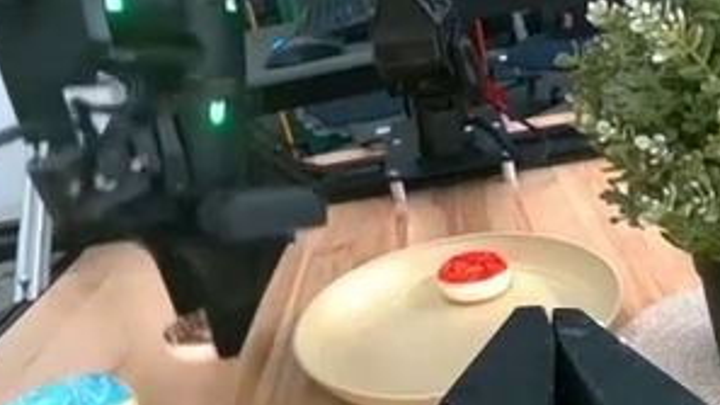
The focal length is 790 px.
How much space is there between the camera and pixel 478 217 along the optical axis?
67.9cm

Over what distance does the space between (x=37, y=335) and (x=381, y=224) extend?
28.5cm

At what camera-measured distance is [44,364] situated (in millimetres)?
591

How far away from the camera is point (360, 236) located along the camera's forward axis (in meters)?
0.70

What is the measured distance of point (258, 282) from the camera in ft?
1.48

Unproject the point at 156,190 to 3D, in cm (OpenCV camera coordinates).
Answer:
(-9.9, -0.6, 41.2)

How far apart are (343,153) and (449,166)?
159 mm

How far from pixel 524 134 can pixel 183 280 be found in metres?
0.46

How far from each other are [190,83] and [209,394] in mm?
193

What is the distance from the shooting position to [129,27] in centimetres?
38.4

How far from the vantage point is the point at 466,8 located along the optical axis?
128.8 cm

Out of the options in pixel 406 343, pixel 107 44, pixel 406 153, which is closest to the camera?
pixel 107 44

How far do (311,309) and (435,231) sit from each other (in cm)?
19.2

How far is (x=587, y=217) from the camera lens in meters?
0.62

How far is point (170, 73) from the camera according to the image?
411mm

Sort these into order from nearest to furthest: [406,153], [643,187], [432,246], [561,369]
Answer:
[561,369] → [643,187] → [432,246] → [406,153]

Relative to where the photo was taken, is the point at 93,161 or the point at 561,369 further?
the point at 93,161

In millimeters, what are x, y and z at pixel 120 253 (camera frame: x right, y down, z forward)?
(-224, 49, 791)

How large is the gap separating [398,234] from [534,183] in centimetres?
14.4

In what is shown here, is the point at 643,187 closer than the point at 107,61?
Yes

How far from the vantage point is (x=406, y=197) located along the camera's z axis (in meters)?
0.77

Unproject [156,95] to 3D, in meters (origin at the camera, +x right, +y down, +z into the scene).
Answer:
(-0.098, -0.052, 0.406)

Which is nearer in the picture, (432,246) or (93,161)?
(93,161)
